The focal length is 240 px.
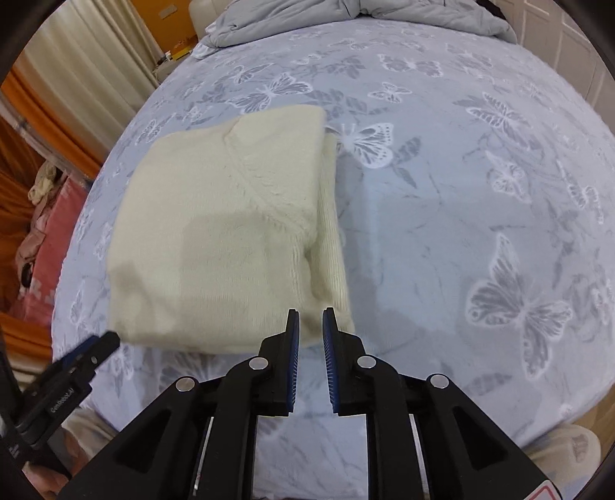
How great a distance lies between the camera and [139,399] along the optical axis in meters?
0.192

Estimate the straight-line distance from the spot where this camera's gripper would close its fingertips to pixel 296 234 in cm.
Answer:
5.8

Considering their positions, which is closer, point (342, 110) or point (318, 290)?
point (318, 290)

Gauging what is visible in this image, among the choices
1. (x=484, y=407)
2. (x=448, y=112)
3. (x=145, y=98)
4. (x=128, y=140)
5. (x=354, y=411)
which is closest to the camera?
(x=354, y=411)

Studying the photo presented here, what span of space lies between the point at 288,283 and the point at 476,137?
0.979ft

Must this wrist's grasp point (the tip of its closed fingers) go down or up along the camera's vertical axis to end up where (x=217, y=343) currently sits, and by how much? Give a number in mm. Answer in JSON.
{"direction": "down", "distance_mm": 25}

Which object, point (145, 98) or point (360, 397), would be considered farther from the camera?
point (145, 98)

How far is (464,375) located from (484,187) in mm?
189

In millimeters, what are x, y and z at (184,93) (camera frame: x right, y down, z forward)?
(-355, -473, 489)

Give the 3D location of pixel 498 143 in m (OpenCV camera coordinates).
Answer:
(0.251, -0.153, 0.213)

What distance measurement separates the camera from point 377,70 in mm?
325

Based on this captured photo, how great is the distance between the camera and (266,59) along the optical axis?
0.456 meters

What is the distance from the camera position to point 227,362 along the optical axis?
192 millimetres

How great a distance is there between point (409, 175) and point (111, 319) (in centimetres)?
34.6

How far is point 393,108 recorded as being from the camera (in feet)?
0.890

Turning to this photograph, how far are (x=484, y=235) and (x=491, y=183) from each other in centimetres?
7.2

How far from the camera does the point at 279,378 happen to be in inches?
2.89

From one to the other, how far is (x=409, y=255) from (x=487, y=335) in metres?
0.101

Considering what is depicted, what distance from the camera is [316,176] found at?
0.564ft

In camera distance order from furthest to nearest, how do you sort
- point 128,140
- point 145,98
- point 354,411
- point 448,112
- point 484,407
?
1. point 145,98
2. point 128,140
3. point 448,112
4. point 484,407
5. point 354,411

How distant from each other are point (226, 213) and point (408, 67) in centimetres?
44.9

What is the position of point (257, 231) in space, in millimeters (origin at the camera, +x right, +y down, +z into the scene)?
(-35, -19, 157)

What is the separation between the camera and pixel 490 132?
222 mm

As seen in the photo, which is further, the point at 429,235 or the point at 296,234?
the point at 429,235

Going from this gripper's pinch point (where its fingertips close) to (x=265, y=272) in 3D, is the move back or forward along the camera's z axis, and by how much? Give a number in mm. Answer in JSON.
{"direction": "forward", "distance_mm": 23}

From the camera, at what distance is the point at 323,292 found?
15.6 cm

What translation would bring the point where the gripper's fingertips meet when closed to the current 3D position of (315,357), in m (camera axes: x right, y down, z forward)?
(0.004, 0.042, 0.050)
